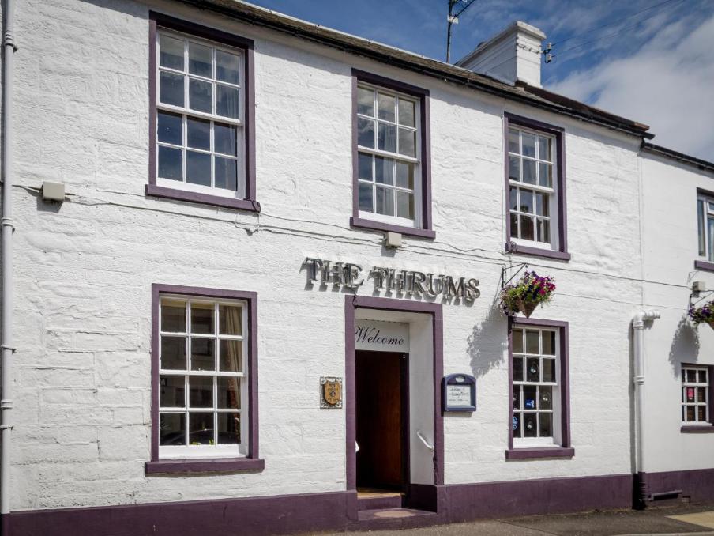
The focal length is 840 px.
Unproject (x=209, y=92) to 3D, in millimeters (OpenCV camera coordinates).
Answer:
(-1786, -2131, 10217)

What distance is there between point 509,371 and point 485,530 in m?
2.37

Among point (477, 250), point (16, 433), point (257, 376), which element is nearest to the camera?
point (16, 433)

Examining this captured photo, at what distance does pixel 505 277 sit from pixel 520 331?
94 cm

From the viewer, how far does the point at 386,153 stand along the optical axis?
38.2 ft

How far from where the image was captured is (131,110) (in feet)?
31.1

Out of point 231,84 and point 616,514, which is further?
point 616,514

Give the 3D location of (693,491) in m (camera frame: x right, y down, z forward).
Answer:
(5.88, 3.90, 14.55)

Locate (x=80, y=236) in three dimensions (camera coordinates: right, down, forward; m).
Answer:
(-2.94, -0.33, 8.97)

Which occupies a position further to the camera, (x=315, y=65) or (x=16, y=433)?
(x=315, y=65)

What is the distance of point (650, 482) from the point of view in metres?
13.9

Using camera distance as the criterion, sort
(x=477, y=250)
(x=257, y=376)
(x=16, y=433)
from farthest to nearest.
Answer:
(x=477, y=250), (x=257, y=376), (x=16, y=433)

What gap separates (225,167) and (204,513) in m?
4.06

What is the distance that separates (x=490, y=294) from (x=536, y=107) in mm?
3205

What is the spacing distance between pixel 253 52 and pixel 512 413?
247 inches

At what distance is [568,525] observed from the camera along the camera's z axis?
1184cm

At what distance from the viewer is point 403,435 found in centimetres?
1199

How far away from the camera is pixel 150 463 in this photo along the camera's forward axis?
9077 millimetres

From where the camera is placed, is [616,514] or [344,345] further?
[616,514]

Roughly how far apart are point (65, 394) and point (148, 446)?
1064 millimetres

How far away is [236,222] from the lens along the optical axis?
396 inches

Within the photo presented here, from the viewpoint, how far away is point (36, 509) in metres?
8.42

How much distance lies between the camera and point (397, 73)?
11811 mm
